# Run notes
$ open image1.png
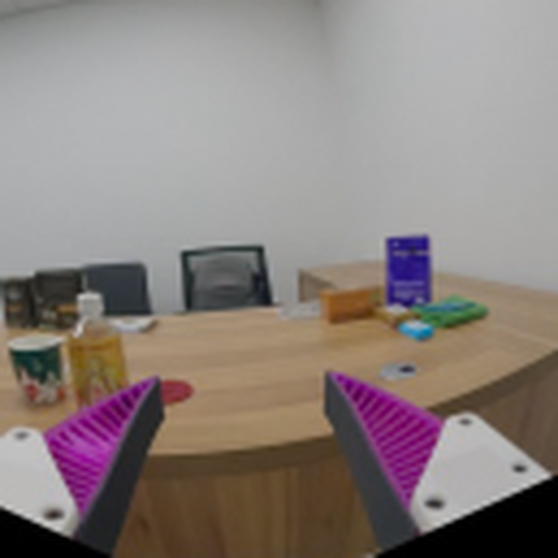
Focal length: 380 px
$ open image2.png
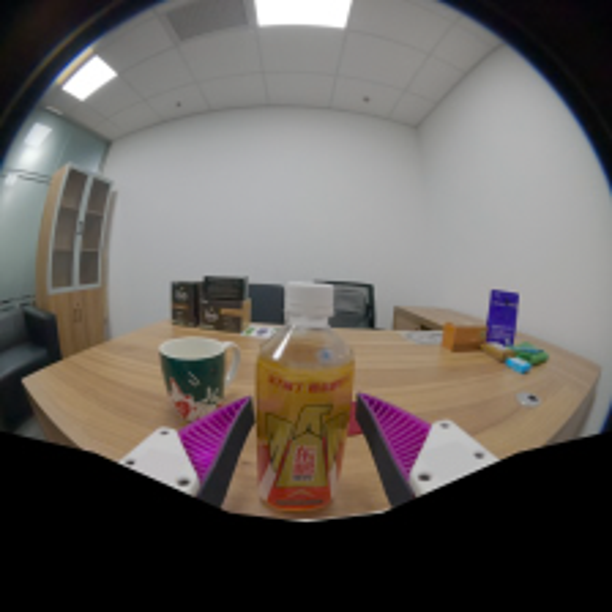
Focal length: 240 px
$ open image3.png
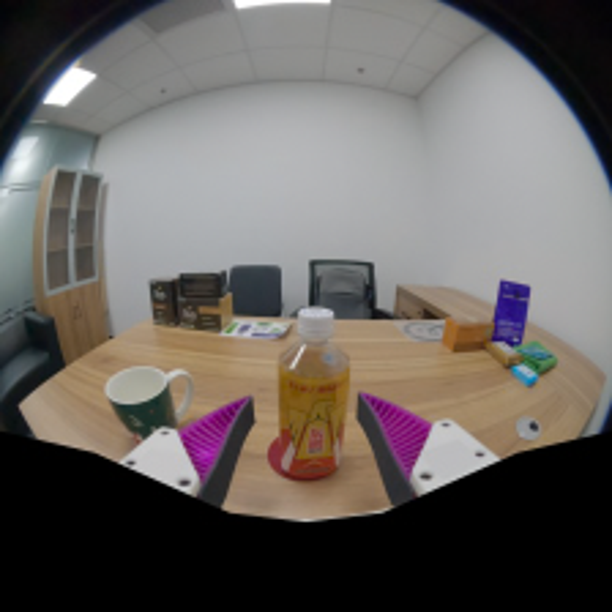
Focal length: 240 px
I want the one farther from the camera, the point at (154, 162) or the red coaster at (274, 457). Looks like the point at (154, 162).
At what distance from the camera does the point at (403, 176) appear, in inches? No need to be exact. 65 inches, roughly.
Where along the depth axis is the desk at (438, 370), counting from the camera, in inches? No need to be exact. That's 17 inches.
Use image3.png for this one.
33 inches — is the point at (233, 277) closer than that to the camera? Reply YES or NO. NO
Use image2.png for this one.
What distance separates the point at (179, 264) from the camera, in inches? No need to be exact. That's 72 inches.
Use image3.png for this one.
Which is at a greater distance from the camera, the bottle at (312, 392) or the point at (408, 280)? That would be the point at (408, 280).
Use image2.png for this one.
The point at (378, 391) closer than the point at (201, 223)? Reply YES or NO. YES
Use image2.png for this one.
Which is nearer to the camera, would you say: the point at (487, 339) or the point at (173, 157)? That's the point at (487, 339).
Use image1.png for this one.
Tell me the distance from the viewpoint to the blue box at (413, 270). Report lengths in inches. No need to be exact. It's 37 inches away.
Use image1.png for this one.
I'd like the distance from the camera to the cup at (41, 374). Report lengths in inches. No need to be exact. The depth is 18 inches.
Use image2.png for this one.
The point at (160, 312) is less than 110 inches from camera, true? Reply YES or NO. YES
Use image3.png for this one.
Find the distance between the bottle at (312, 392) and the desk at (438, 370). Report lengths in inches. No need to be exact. My estimate is 16 inches.
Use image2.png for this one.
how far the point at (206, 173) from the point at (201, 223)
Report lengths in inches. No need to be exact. 18 inches or so.
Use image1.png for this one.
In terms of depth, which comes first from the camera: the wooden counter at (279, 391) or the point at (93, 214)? The wooden counter at (279, 391).
